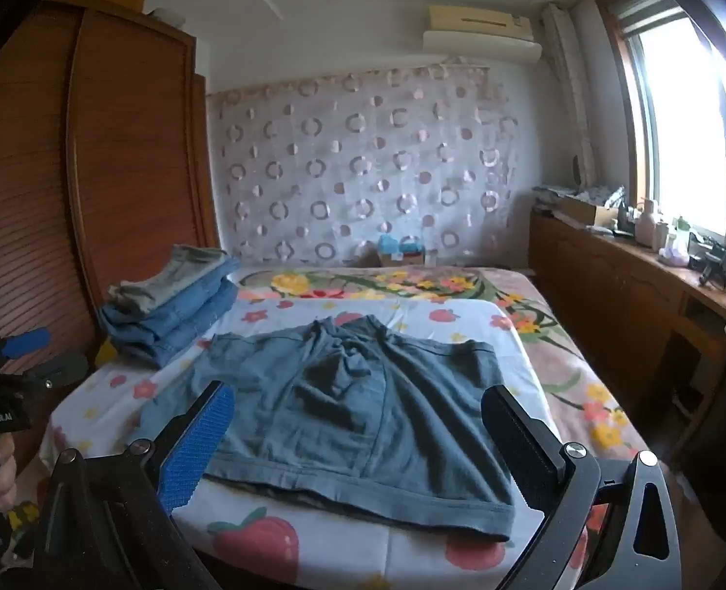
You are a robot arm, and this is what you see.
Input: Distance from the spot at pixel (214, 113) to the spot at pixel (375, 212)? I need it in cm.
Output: 156.7 cm
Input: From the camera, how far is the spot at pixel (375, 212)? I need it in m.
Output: 2.125 m
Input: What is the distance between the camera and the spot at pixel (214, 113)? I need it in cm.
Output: 187.7 cm
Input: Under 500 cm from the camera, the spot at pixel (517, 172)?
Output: Yes
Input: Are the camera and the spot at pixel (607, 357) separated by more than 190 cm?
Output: No
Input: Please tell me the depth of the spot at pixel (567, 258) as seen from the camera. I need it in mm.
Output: 1497 mm
